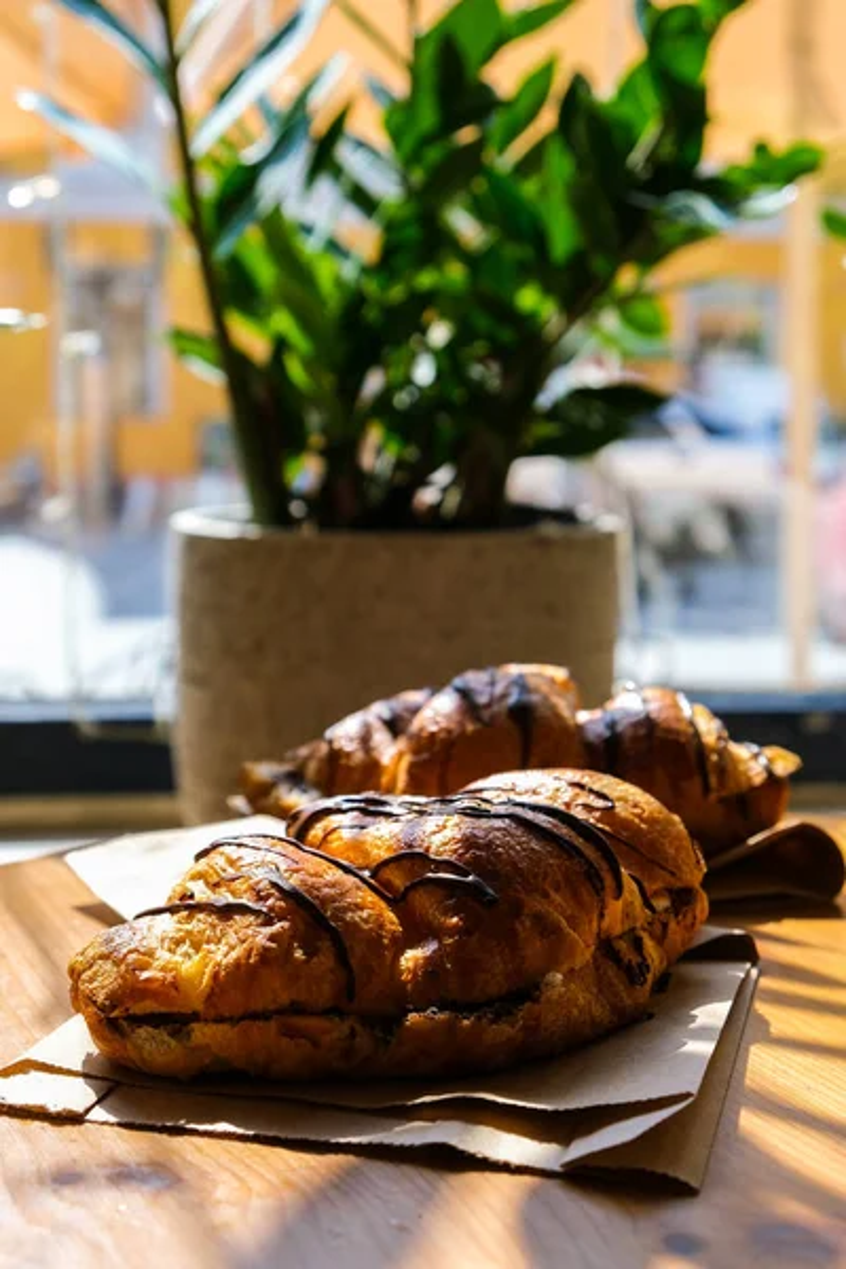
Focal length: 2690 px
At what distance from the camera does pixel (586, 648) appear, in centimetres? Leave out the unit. 102.8
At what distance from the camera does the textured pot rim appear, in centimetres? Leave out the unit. 104.8
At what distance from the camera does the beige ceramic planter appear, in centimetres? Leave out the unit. 101.0
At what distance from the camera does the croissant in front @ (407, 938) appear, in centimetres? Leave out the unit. 67.4
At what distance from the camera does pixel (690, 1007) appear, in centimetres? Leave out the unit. 71.2
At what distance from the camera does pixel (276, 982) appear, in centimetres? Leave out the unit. 65.9
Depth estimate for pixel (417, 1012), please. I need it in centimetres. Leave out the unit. 66.4
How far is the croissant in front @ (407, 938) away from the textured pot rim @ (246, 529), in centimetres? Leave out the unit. 39.8
